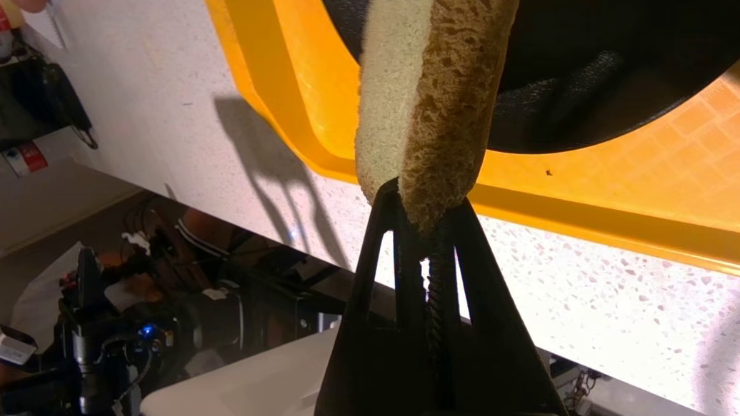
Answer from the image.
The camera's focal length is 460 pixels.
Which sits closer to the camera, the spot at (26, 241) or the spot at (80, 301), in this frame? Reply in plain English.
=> Looks like the spot at (80, 301).
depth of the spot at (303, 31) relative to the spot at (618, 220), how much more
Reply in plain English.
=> Roughly 9.3cm farther from the camera.
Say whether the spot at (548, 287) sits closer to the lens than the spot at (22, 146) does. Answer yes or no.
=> yes
